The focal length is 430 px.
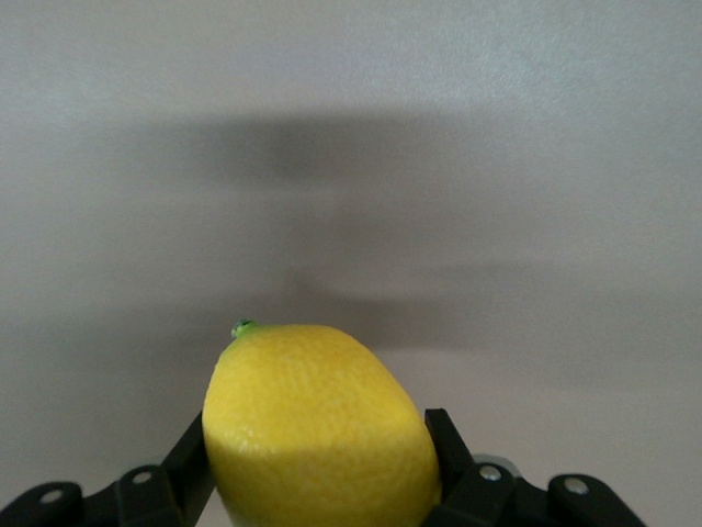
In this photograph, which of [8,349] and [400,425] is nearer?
[400,425]

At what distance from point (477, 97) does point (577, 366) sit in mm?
151

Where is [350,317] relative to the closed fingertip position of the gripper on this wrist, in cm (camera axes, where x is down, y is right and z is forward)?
(-3.1, 0.9, 7.0)

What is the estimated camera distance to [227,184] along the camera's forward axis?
0.714 feet

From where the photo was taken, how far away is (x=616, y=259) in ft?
0.68

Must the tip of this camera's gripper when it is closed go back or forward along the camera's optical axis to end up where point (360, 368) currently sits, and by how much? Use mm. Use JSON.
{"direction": "back", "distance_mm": 31}

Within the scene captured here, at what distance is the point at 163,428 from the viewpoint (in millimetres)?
278

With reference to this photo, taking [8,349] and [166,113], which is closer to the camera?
[166,113]

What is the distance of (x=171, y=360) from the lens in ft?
0.85

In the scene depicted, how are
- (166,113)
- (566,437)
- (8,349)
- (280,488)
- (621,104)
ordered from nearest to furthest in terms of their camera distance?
(280,488)
(621,104)
(166,113)
(566,437)
(8,349)

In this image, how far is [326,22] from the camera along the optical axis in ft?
0.62

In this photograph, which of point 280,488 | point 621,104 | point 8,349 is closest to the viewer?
point 280,488

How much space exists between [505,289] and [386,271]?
62 millimetres

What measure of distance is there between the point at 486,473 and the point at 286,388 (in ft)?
0.19

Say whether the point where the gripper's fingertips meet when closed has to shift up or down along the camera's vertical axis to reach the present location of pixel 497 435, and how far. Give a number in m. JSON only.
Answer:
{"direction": "down", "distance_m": 0.041}

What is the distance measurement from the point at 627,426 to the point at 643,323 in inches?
2.55

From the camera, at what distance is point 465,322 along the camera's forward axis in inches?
8.95

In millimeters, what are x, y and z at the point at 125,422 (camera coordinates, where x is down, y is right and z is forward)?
(104, -152, 280)

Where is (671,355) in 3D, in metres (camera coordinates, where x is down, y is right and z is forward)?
(0.047, 0.167, 0.220)

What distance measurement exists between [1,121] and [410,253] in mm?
225

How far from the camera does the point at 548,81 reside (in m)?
0.18

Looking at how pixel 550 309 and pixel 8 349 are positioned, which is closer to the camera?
pixel 550 309

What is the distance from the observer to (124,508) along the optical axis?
0.310ft

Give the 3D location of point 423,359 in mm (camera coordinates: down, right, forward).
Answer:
(53, 39, 238)

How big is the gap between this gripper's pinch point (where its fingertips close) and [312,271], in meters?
0.09

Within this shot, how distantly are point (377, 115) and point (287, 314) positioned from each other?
116 mm

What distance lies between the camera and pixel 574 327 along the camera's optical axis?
22.2cm
